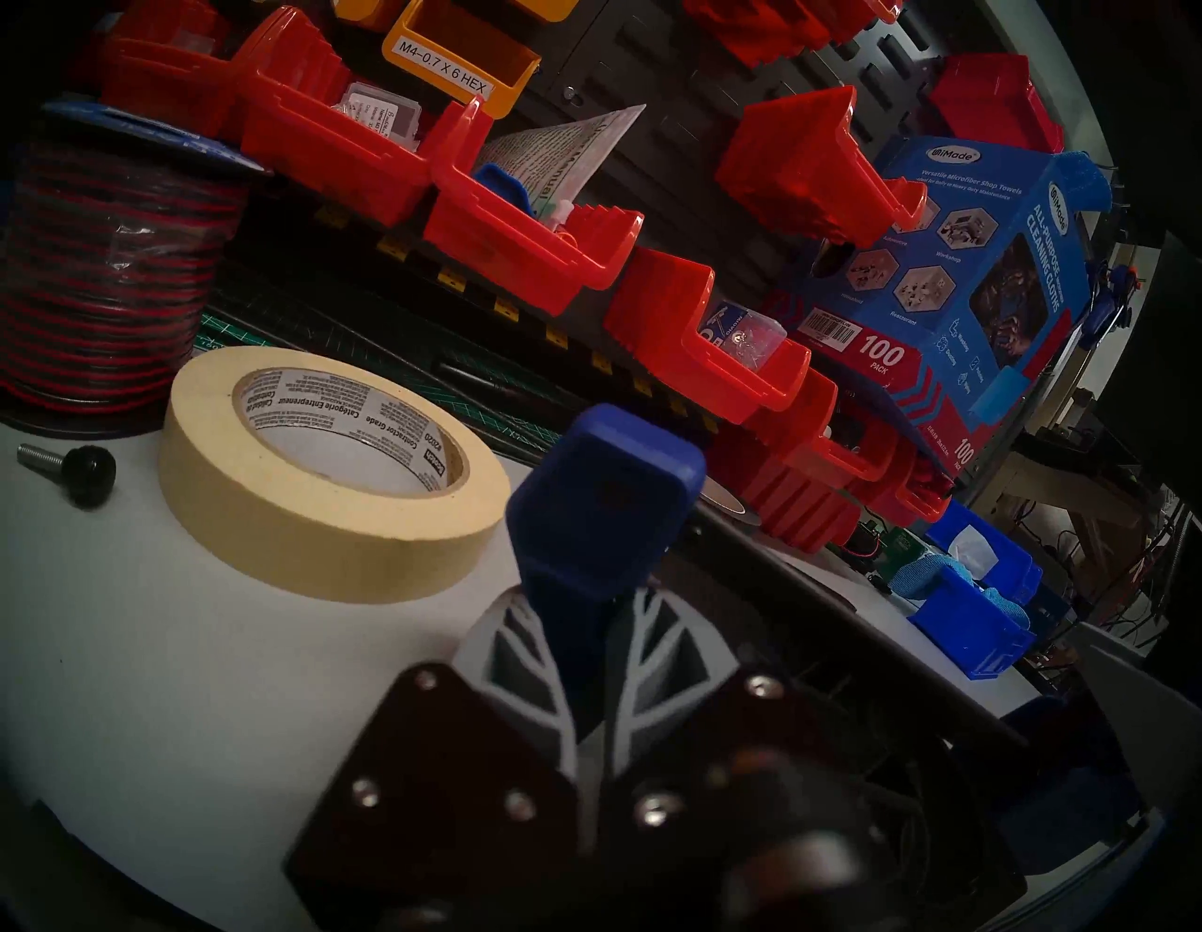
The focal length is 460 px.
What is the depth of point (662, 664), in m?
0.086
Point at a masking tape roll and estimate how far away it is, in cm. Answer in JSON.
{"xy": [311, 474], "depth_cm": 11.3}
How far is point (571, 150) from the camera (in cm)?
25.2
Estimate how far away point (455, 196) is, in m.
0.197
